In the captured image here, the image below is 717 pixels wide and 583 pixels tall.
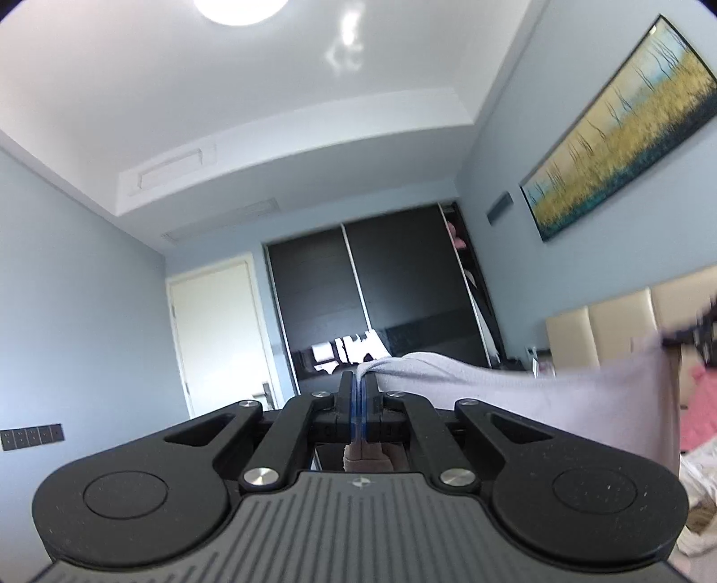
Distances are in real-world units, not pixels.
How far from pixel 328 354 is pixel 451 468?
2.702m

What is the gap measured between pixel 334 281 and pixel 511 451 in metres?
2.774

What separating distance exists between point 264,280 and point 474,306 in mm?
1827

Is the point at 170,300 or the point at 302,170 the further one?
the point at 170,300

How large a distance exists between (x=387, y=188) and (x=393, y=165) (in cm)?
36.1

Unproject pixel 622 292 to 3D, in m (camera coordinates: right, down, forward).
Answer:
(1.266, -0.033, 1.254)

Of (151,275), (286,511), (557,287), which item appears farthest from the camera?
(151,275)

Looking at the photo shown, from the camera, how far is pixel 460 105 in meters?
2.134

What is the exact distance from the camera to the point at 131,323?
2.026 m

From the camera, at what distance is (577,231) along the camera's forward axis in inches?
59.60

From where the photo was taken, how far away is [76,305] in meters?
1.459

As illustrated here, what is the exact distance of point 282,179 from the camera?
2.307 metres

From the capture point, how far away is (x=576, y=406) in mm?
179

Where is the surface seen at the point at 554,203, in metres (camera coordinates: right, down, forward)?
(1.116, -0.550, 1.641)

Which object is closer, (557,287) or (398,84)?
(557,287)

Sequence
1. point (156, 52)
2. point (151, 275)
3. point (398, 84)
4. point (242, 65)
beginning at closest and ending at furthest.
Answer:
point (156, 52) < point (242, 65) < point (398, 84) < point (151, 275)

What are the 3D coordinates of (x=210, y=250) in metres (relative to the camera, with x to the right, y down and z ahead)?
(-1.352, -0.444, 2.785)

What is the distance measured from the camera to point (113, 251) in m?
1.967

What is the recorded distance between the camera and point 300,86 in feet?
6.100

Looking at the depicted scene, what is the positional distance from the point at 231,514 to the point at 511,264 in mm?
2592

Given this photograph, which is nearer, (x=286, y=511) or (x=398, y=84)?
(x=286, y=511)

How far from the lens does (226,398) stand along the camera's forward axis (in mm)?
2575

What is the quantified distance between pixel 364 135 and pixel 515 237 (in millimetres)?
1276
